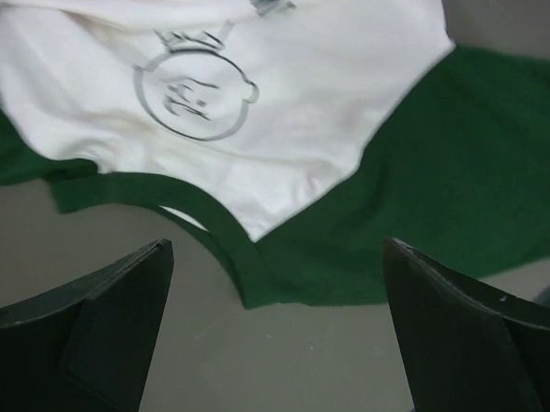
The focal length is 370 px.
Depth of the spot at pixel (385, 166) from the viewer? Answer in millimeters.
327

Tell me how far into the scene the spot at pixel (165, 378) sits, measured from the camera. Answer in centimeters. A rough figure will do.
32

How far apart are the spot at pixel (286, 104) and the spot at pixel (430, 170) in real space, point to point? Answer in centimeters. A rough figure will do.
14

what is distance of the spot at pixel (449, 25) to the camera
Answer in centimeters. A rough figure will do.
33

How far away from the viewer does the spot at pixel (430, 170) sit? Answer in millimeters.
330

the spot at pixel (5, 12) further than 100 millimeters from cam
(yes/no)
yes

